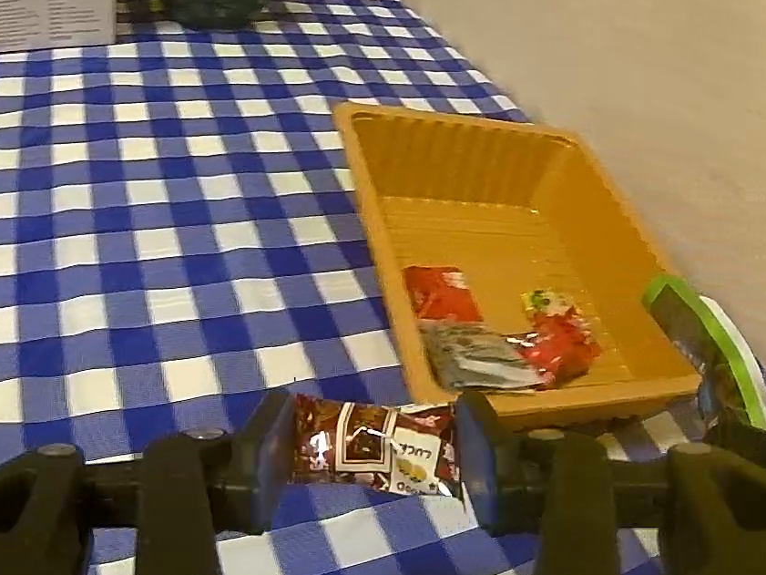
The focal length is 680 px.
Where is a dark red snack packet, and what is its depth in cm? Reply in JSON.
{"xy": [398, 450], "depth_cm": 14.1}
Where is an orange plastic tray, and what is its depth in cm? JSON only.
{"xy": [520, 208], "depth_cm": 55.7}
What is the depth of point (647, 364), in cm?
42.3
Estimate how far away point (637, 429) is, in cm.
39.6
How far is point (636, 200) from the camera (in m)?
0.581
